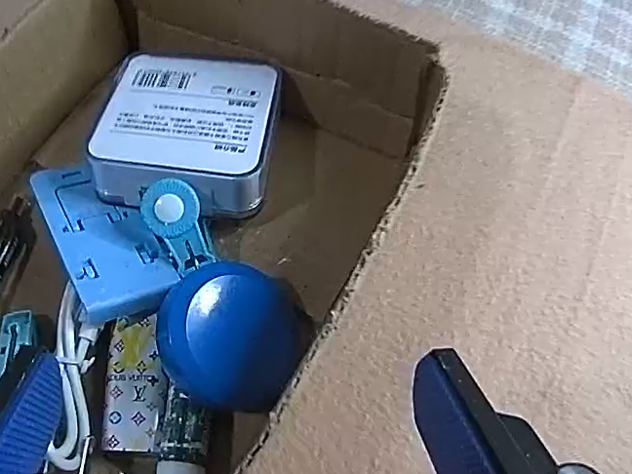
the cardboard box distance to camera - 23.3 cm
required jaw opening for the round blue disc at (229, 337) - 4.9 cm
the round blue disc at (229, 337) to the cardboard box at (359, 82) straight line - 11.3 cm
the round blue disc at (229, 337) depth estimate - 18.9 cm
